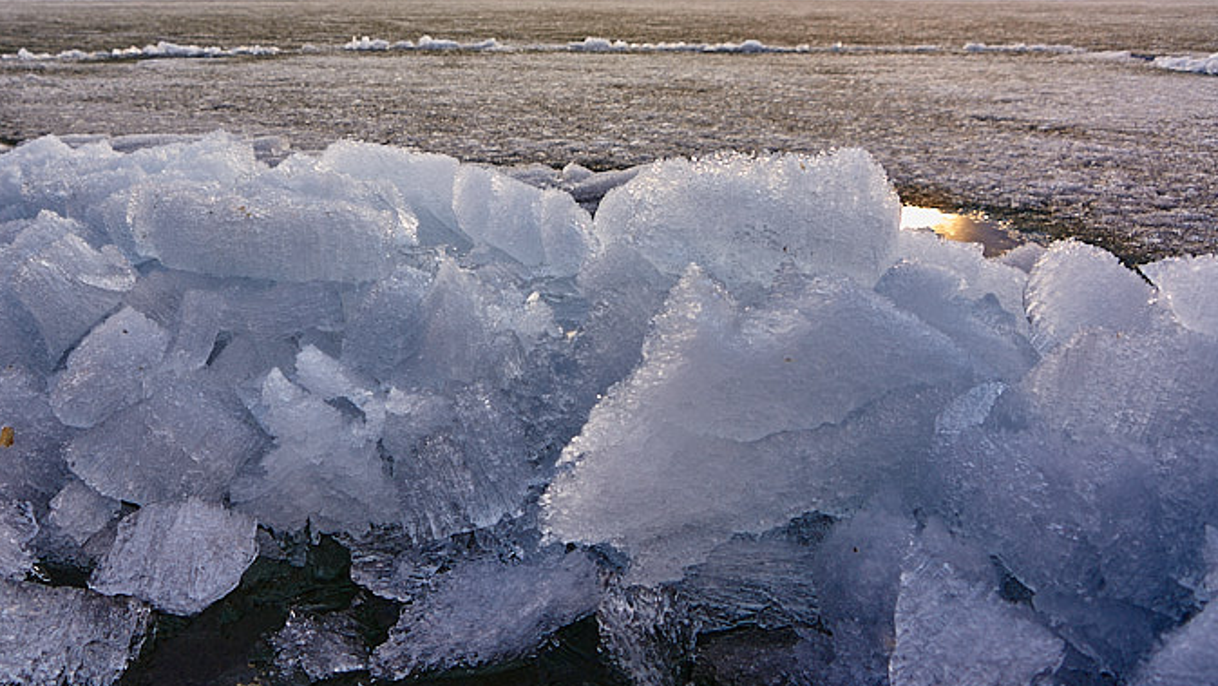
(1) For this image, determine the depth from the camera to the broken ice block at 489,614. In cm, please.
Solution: The depth is 109.1 cm.
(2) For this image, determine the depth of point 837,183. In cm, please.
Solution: The depth is 147.0 cm.
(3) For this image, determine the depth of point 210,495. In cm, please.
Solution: The depth is 123.0 cm.
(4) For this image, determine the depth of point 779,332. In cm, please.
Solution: The depth is 117.5 cm.
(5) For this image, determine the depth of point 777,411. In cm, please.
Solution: The depth is 113.6 cm.
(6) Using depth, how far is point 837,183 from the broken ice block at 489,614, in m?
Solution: ~0.733 m
